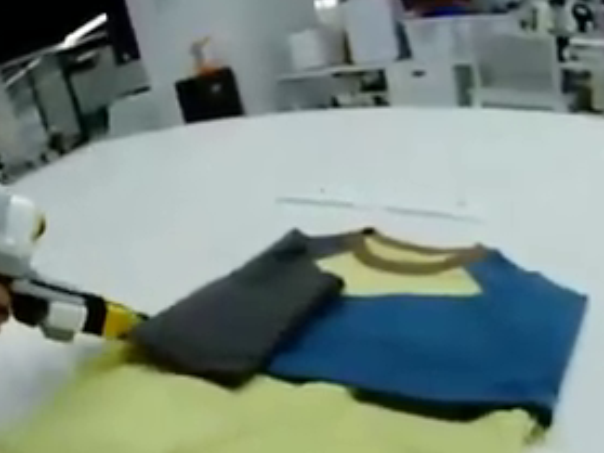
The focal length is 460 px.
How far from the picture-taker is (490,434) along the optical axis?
216 millimetres

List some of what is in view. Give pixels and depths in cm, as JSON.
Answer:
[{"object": "blue panel", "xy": [438, 337], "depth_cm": 30.9}]

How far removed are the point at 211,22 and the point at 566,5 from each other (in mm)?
4598

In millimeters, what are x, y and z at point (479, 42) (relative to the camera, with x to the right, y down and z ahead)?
(911, -981, 2128)

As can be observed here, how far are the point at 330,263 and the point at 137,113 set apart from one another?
1.82 m

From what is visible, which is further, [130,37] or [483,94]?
[130,37]

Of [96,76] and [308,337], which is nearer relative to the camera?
[308,337]

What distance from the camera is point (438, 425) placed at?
0.24 metres

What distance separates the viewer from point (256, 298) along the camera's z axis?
0.40 meters

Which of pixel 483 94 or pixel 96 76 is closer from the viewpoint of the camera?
pixel 483 94

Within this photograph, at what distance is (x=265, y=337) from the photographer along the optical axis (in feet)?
1.13

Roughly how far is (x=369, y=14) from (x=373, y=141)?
1900 millimetres

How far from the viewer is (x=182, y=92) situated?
9.522 ft

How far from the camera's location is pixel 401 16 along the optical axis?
245.7cm

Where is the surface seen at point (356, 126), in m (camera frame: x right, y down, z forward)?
(0.120, -0.222, 0.999)

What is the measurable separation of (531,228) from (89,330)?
0.44 metres

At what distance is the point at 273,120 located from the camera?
1255 millimetres

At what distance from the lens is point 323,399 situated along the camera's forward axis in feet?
0.91
